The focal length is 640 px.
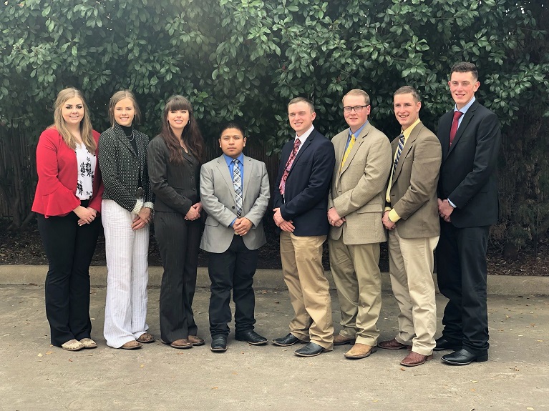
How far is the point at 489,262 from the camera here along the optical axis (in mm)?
8250

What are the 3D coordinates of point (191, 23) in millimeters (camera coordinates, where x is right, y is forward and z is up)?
(-815, 6246, 1786)

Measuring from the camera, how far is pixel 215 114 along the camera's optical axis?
266 inches

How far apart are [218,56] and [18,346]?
3.26 meters

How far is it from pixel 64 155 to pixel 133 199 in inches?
26.2

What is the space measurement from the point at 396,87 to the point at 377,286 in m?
2.41

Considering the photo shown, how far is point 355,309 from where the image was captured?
17.9ft

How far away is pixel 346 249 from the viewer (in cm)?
535

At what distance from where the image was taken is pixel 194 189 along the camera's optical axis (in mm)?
5516

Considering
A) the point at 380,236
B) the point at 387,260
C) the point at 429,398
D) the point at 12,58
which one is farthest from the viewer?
the point at 387,260

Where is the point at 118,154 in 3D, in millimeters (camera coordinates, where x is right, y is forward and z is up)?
(-1315, 5359, 428)

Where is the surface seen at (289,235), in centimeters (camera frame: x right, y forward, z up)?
(13, 545, -26)

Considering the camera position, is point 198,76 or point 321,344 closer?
point 321,344

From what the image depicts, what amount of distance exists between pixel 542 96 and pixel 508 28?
83 cm

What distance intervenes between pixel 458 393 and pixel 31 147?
24.0 feet

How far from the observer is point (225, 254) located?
18.0ft

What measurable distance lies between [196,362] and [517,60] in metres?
4.73

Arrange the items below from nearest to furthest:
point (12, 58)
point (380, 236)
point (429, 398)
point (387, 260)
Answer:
point (429, 398)
point (380, 236)
point (12, 58)
point (387, 260)

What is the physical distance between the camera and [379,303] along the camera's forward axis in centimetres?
529

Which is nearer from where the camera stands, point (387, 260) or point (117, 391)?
point (117, 391)

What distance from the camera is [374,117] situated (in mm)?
6836

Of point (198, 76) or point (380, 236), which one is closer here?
point (380, 236)

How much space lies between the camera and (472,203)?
16.4ft
